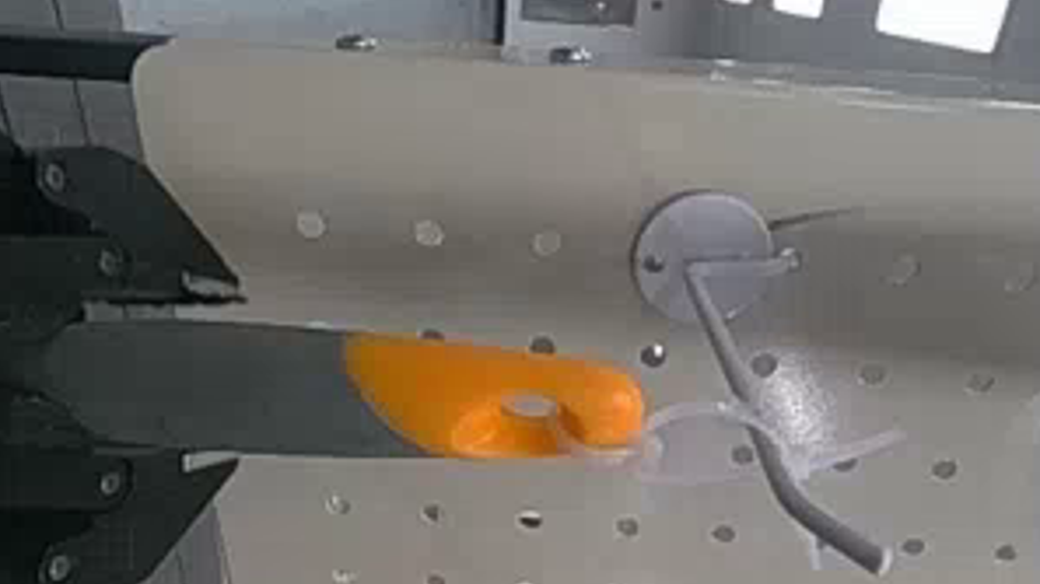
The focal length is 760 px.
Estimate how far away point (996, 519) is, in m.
0.223
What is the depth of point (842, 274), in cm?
18.6
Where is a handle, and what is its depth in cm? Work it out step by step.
Pixel: (442, 386)
Endpoints: (357, 389), (642, 422)
Apparent size = sqrt((642 - 357)^2 + (422 - 389)^2) = 287 px
Actual size ≈ 4.0 cm
Distance = focal length * actual size / apparent size = 760 * 4.0 / 287 = 10.6 cm
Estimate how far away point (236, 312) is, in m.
0.197
